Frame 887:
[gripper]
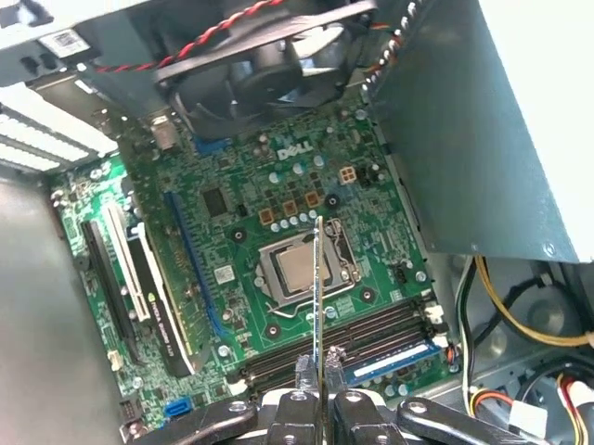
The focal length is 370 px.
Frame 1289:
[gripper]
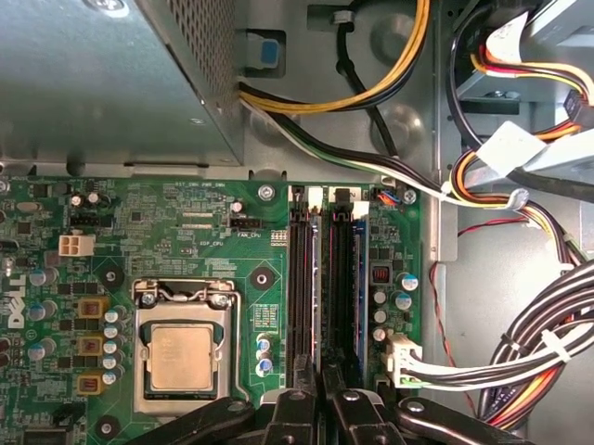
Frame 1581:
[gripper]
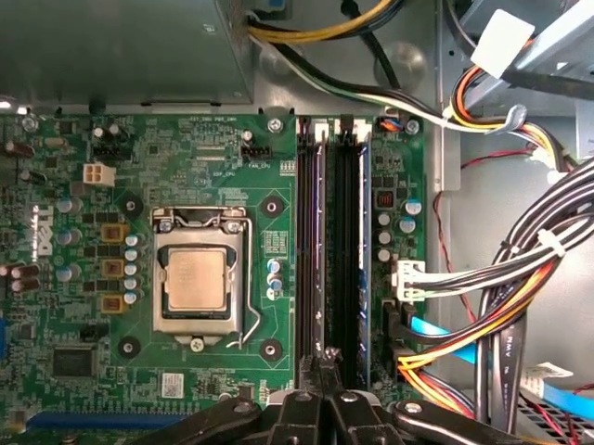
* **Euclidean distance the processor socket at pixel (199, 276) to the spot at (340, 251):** 3 inches.
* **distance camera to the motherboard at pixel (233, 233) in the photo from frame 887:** 11 inches.
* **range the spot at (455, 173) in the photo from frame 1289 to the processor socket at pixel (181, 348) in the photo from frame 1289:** 6 inches.
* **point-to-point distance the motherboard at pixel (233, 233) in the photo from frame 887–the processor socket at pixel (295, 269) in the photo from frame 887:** 2 inches.
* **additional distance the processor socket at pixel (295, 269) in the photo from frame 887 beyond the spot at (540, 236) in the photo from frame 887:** 5 inches.
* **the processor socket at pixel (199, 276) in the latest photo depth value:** 7 inches.
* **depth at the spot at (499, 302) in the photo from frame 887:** 10 inches.
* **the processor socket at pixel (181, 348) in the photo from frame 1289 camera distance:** 7 inches.
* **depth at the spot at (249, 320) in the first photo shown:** 11 inches.
